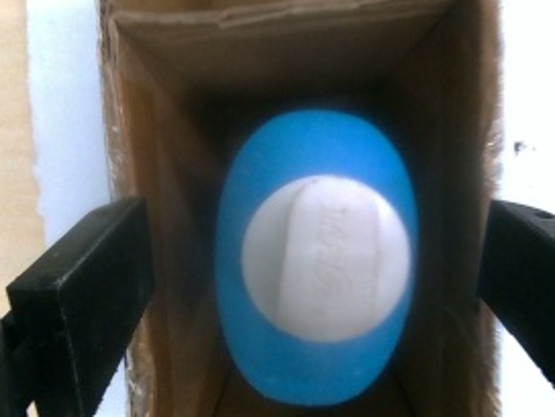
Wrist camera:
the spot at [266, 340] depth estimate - 10.8 centimetres
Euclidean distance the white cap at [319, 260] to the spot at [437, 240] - 7.8 centimetres
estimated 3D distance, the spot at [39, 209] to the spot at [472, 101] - 27.8 centimetres
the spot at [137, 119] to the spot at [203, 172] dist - 7.8 centimetres
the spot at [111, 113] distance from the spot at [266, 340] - 7.0 centimetres
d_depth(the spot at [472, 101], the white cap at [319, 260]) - 3.5 centimetres
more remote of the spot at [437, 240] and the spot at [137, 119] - the spot at [437, 240]
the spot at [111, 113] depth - 11.4 centimetres
